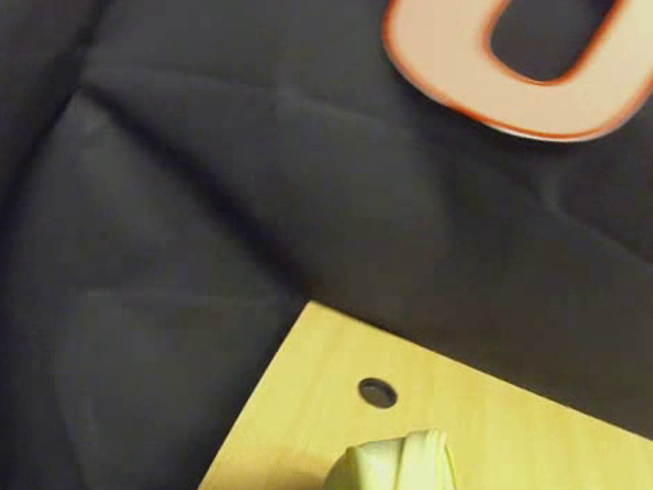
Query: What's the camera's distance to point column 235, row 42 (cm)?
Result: 48.6 cm.
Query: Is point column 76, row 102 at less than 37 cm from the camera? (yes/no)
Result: No.
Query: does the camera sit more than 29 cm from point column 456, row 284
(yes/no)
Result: Yes.
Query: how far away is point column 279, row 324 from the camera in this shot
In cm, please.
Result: 71.8 cm.
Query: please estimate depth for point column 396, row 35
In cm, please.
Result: 44.1 cm.
